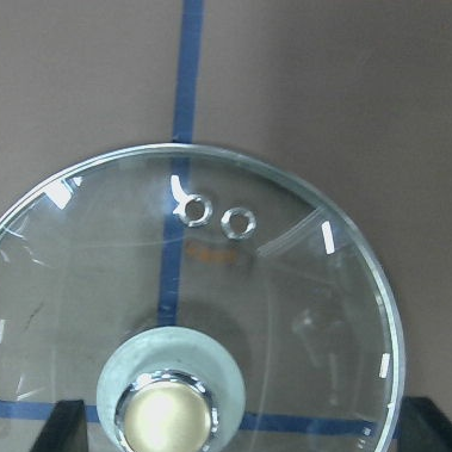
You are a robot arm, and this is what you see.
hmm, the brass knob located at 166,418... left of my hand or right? The brass knob located at 166,418? left.
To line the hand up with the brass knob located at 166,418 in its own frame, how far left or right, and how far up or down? Move the gripper 27 millimeters to the left and 26 millimeters down.
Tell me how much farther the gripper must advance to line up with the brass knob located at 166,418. The brass knob located at 166,418 is 55 millimeters ahead.
